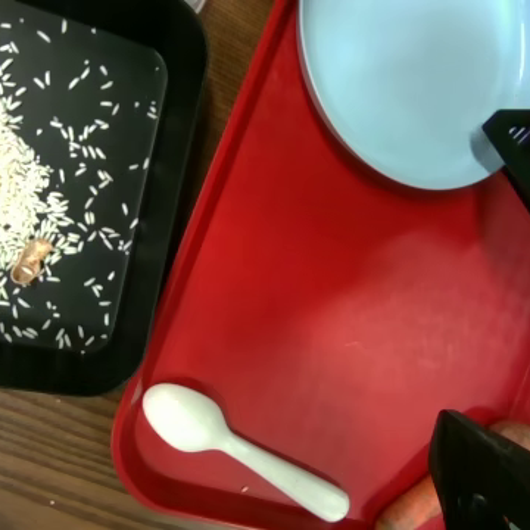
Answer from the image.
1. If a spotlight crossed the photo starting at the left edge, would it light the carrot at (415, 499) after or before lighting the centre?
after
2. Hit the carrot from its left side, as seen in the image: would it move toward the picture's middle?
no
